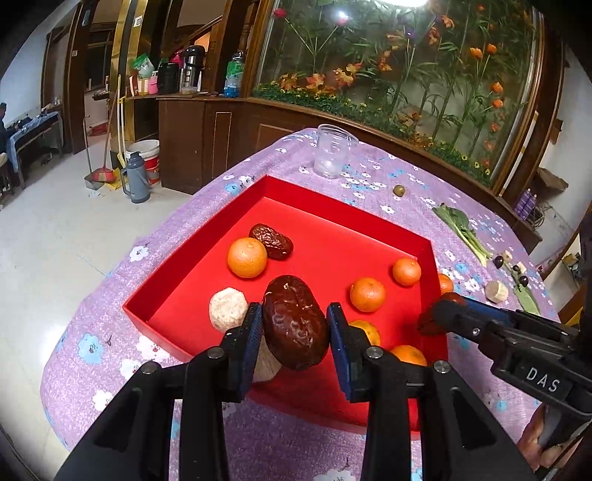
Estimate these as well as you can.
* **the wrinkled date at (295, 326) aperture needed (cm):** 3
